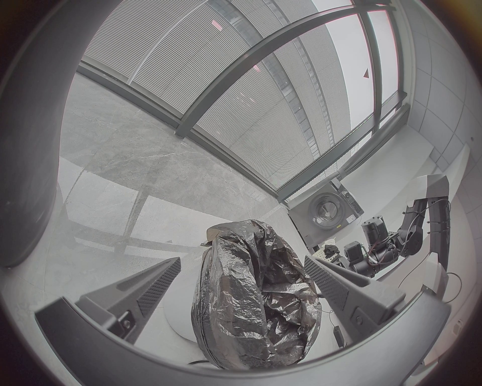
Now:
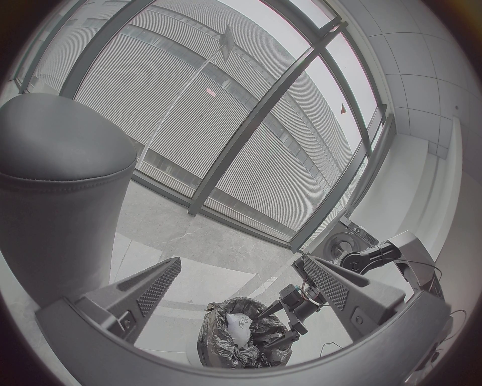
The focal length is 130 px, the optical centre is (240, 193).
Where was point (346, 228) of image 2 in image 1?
[335, 189]
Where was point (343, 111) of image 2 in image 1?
[366, 76]
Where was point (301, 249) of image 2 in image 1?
[286, 201]
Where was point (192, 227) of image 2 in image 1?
[179, 148]
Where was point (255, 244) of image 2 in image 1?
[245, 183]
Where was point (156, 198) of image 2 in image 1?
[138, 111]
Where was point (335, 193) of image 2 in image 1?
[333, 153]
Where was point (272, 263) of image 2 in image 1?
[261, 205]
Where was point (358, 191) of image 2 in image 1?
[355, 159]
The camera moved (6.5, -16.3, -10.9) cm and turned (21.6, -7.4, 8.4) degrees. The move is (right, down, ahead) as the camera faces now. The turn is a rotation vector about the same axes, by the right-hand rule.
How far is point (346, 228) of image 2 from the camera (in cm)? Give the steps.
Same point in image 1: (335, 189)
Lens distortion: too large to triangulate
Estimated depth ≈ 128.4 cm
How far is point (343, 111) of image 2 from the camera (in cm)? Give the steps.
Same point in image 1: (366, 76)
Lens distortion: too large to triangulate
Estimated depth ≈ 109.1 cm
